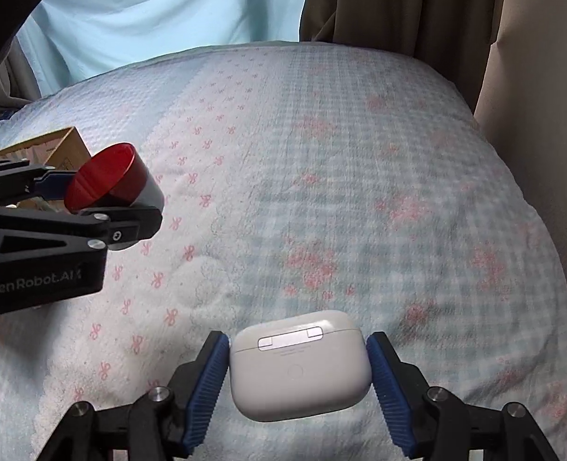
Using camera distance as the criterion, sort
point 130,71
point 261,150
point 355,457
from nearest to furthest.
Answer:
point 355,457, point 261,150, point 130,71

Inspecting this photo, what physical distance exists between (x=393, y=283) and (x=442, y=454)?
0.174 meters

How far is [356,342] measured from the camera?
3.90 inches

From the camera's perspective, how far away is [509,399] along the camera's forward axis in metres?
0.137

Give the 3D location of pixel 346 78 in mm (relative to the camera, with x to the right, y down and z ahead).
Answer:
(102, -263, 432)

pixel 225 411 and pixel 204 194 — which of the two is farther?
pixel 204 194

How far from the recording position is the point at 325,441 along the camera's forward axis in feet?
0.462

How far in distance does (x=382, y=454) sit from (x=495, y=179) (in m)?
0.330

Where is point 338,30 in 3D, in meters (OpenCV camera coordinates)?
(0.127, -0.505, 0.579)

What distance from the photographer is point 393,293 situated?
204 millimetres

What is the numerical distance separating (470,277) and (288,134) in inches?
9.92

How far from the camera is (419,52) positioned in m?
0.589

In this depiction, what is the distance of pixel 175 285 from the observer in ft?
0.742

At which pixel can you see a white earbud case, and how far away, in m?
(299,364), 0.096 m

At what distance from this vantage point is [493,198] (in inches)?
10.21

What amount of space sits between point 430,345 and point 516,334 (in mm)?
87

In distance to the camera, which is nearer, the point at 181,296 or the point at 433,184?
the point at 181,296

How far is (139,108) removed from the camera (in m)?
0.427
